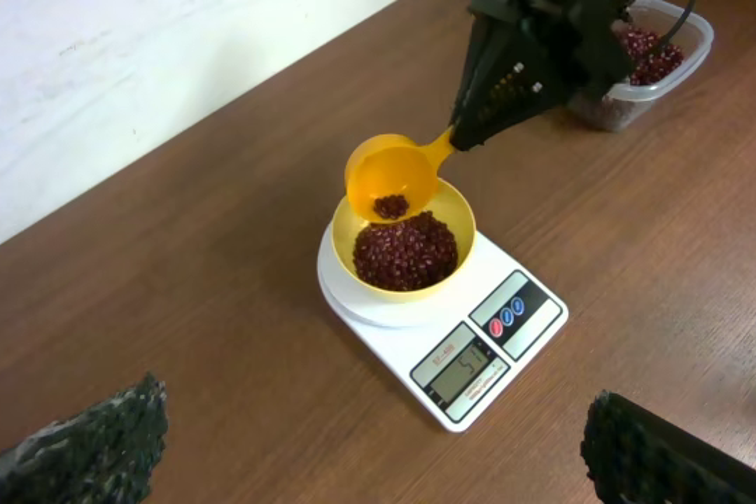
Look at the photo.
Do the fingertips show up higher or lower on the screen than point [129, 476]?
higher
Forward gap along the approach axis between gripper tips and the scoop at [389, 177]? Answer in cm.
24.4 cm
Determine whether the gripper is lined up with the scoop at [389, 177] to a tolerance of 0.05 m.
yes
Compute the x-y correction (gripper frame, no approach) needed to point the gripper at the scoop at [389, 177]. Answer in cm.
0.5 cm to the right, 2.2 cm down
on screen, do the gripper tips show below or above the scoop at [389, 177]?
below
